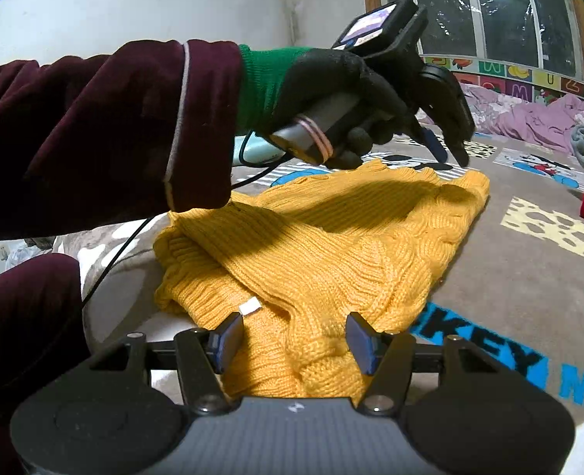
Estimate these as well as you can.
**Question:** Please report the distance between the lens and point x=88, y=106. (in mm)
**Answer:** 122 mm, roughly.

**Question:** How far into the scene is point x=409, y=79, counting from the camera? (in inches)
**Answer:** It's roughly 8.1 in from the lens.

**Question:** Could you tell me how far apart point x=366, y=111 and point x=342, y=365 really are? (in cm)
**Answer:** 18.5 cm or so.

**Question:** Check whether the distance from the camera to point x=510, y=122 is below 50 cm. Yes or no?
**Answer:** no

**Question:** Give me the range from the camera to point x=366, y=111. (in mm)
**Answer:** Close to 211 mm.

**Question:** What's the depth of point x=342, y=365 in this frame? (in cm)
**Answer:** Roughly 13.3 cm.

